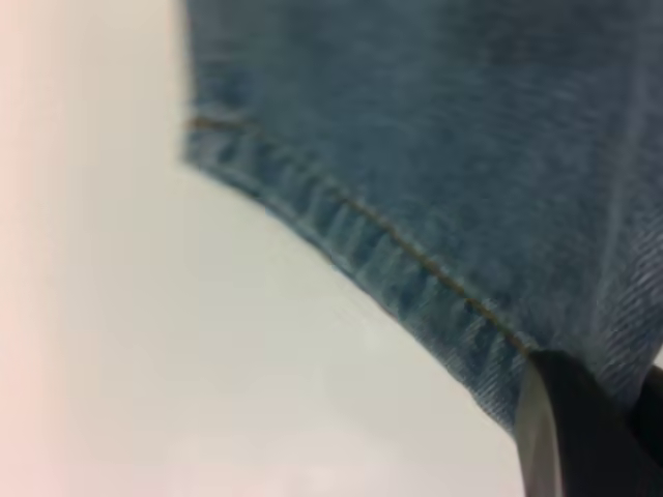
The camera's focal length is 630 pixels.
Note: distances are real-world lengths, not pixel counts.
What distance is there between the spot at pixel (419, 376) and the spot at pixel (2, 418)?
22.0 centimeters

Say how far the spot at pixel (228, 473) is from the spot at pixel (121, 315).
8.3 centimeters

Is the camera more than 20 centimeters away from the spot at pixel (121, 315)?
yes

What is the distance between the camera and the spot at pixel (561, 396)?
10.7 centimeters

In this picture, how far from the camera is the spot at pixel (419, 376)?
22.8 centimeters

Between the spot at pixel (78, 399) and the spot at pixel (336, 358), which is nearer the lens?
the spot at pixel (336, 358)

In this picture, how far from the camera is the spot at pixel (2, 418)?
32.0 centimeters

